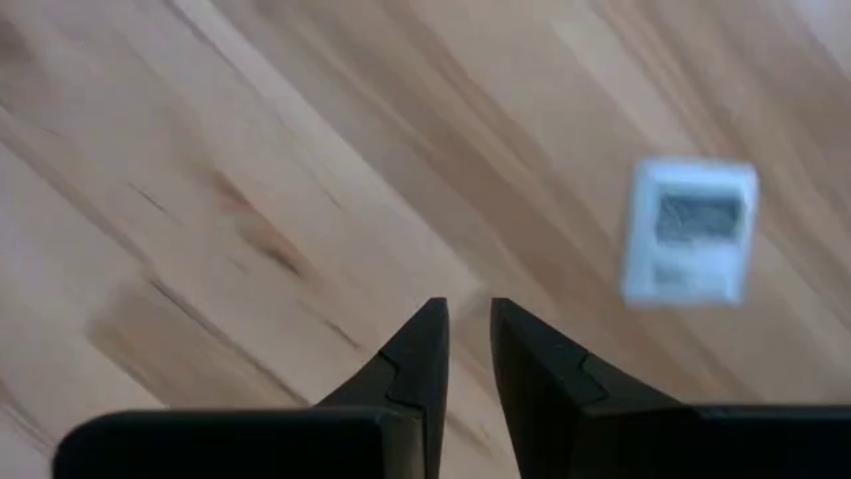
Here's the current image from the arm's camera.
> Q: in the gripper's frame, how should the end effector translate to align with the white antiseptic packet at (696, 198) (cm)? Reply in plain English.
That's 9.9 cm right and 0.9 cm up.
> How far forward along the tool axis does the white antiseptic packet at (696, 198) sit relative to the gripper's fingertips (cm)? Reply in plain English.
About 7.8 cm.
